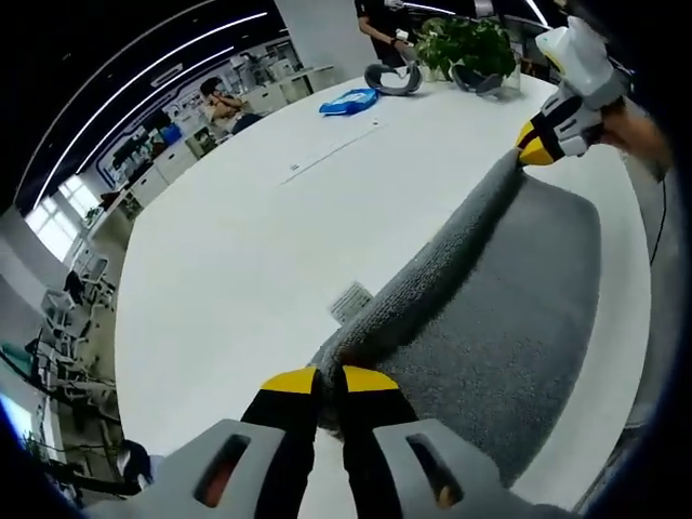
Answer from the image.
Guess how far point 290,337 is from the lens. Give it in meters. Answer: 0.188 meters
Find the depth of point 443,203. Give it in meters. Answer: 0.230 meters
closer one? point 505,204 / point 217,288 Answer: point 505,204
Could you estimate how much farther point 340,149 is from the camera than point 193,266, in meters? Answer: 0.074 meters
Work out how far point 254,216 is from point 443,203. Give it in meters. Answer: 0.253 meters
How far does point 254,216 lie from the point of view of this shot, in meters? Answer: 0.314 meters
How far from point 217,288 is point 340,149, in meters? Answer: 0.298 meters
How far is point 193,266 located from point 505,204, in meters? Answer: 0.397 meters
